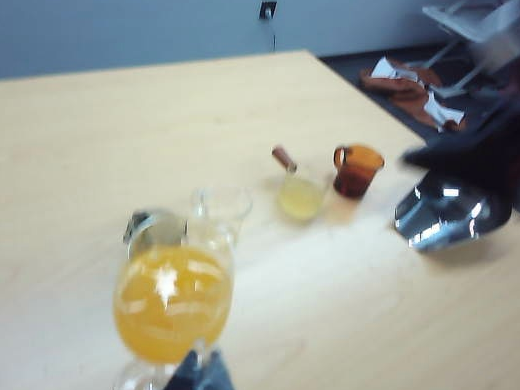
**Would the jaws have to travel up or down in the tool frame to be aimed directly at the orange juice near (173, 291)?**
Down.

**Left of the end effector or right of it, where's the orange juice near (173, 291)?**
Left.

